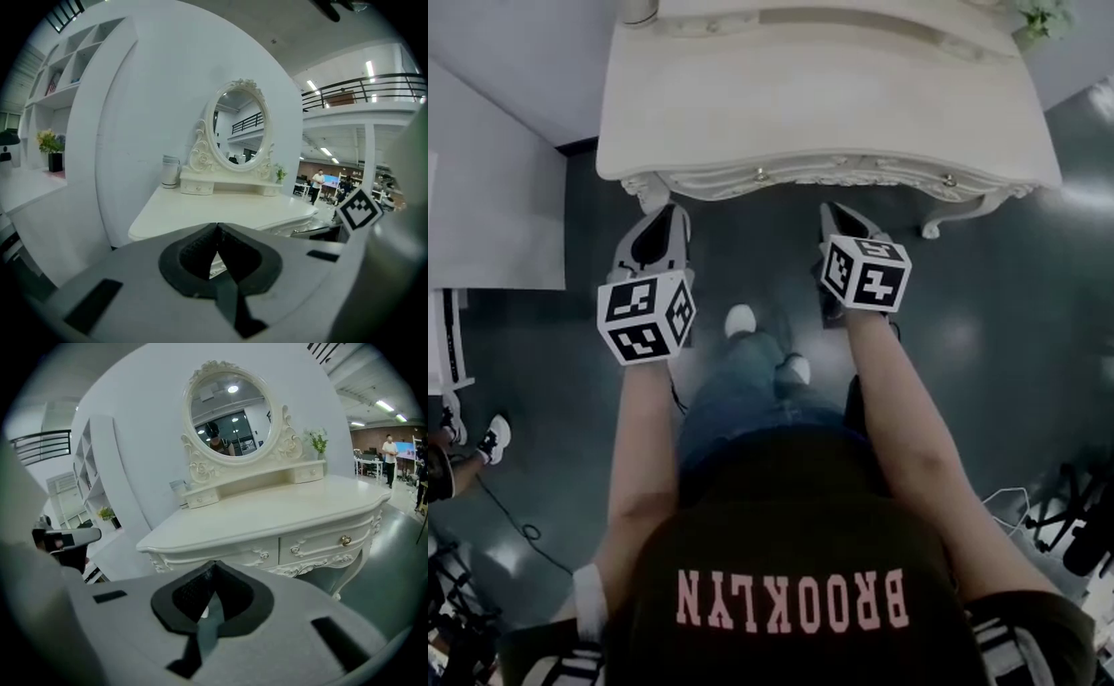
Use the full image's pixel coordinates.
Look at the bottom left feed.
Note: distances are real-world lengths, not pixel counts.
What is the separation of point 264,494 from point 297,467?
204mm

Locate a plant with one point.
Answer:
[318, 442]

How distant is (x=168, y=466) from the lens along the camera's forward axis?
63.8 centimetres

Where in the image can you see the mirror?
(230, 406)

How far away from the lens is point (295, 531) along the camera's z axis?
0.596 feet

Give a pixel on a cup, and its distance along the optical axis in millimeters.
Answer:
(178, 485), 574 millimeters

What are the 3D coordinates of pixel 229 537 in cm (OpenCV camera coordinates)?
(3.2, 6.0, 21.7)

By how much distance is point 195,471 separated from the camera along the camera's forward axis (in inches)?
22.33

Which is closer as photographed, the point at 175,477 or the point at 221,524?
the point at 221,524

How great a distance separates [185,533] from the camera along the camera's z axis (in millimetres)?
300

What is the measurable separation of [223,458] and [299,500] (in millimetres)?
414

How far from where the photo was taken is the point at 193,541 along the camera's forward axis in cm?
24.3

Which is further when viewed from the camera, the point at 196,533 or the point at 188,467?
the point at 188,467

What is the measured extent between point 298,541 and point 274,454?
458 mm

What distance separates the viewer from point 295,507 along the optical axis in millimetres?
227

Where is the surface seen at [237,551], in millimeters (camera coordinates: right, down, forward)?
(56, 103, 243)

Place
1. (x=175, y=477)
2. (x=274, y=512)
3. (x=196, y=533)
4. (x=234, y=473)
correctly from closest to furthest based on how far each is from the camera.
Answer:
(x=274, y=512) → (x=196, y=533) → (x=234, y=473) → (x=175, y=477)

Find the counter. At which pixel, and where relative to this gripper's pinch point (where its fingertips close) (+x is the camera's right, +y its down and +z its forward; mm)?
(288, 507), offset (209, -62, 134)

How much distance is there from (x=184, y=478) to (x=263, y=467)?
19.67 inches

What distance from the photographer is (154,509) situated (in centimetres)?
81.1

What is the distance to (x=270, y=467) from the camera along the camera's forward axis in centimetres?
47.4
